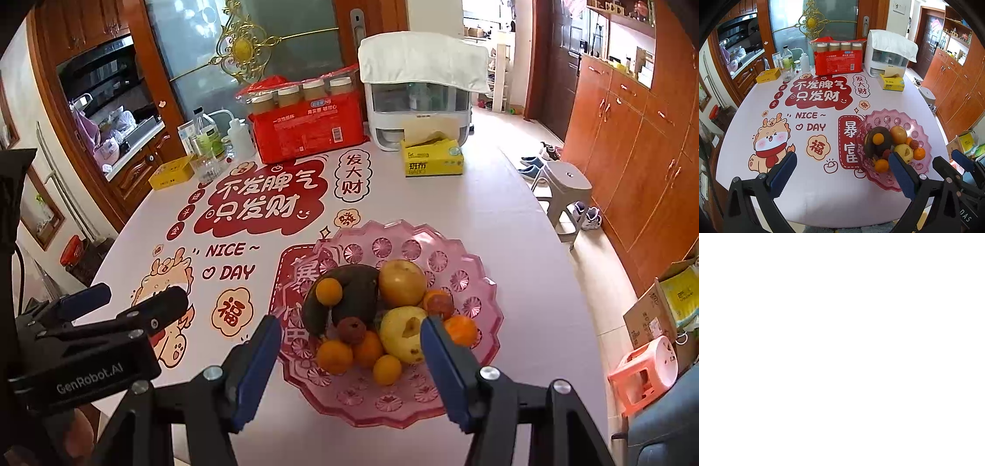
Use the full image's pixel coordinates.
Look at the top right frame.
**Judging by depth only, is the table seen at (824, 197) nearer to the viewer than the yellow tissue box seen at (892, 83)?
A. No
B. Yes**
B.

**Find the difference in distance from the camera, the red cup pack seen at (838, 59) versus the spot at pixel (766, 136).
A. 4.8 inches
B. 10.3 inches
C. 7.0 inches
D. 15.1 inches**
C.

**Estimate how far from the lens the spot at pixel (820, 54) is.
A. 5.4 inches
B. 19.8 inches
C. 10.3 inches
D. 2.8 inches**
B.

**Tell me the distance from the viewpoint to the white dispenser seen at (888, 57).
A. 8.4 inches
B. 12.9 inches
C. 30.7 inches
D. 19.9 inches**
D.

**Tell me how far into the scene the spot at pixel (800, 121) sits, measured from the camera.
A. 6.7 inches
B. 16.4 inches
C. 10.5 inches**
B.

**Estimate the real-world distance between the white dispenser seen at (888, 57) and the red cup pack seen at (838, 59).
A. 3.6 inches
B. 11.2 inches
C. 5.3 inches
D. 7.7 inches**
B.

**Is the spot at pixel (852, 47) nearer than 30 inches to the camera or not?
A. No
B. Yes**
B.

